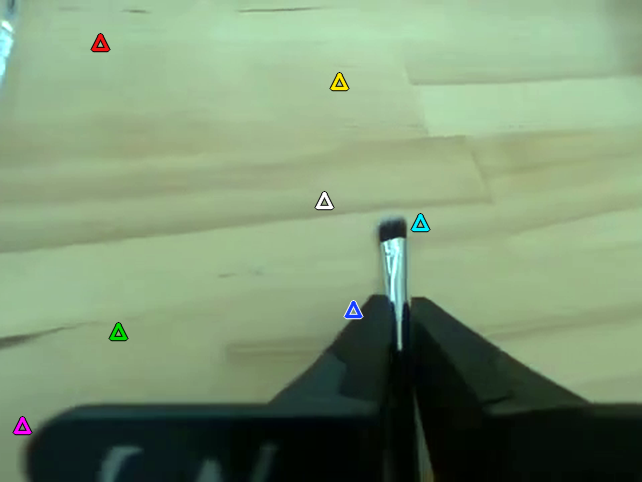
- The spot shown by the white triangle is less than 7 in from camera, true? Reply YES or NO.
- YES
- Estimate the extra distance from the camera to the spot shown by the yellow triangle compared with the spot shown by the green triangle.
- 1.3 in
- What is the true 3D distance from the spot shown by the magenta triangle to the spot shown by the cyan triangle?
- 3.7 in
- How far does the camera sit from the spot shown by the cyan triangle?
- 4.3 in
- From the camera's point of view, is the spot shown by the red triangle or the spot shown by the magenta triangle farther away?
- the spot shown by the red triangle
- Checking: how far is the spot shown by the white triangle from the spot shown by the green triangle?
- 2.1 in
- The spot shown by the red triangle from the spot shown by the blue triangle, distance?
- 4.0 in
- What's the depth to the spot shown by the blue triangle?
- 3.9 in
